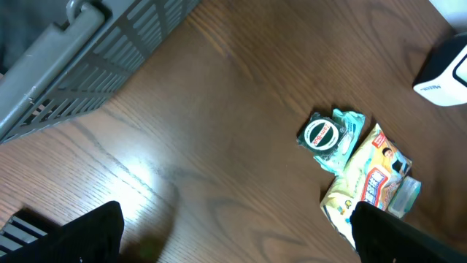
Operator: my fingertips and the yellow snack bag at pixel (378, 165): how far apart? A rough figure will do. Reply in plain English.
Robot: I'd put it at 43cm.
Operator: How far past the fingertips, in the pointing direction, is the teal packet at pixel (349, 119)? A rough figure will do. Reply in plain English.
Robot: Approximately 32cm.
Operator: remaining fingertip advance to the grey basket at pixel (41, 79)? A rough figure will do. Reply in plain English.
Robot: Approx. 5cm.
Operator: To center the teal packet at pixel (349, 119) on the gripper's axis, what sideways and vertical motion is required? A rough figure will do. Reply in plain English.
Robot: Shift 20cm to the right and 9cm down.
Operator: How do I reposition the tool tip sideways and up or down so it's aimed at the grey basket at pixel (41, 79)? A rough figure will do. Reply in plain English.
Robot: You'd go 10cm to the left and 4cm up.
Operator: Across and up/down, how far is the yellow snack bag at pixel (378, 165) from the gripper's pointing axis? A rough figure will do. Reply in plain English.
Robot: Shift 27cm to the right and 17cm down.
